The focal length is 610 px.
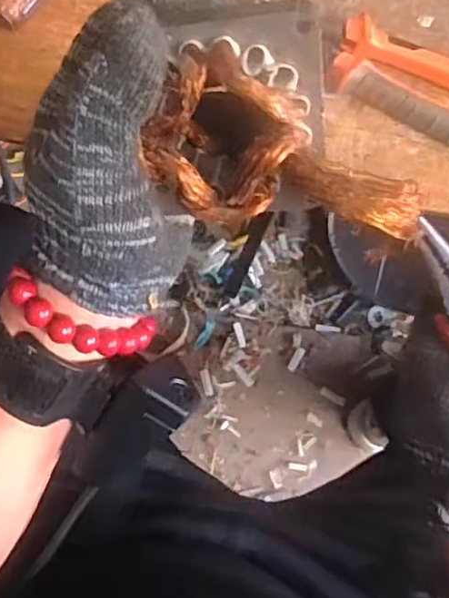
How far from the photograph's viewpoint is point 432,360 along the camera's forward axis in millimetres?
305

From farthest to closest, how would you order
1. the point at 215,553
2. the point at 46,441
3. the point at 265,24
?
the point at 215,553 > the point at 46,441 > the point at 265,24

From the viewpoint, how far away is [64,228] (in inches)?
9.04

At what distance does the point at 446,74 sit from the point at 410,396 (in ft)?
0.76

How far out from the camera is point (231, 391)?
106.0 cm

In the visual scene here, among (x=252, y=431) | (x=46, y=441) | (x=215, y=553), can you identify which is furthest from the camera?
(x=252, y=431)

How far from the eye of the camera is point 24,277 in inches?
10.19

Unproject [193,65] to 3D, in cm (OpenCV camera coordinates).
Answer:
(-1.1, -8.3, 20.7)

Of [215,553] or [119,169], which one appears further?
[215,553]

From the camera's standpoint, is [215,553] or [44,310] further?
[215,553]

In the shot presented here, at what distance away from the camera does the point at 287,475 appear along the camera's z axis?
1.04 meters

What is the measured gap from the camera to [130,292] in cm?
25.6

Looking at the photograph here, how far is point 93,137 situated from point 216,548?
1.036 ft

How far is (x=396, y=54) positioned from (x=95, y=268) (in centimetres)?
28.9

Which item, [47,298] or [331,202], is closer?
[331,202]

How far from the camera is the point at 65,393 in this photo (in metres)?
0.27

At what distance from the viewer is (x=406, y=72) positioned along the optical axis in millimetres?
421

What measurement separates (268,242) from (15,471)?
880 mm

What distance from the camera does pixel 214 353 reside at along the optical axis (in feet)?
3.49

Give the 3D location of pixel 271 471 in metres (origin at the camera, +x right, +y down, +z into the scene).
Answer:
(0.072, 0.272, 1.041)

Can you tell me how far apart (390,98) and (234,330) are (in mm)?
706

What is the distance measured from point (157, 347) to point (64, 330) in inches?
31.98

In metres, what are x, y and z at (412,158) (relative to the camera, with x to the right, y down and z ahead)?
(0.127, -0.097, 0.418)
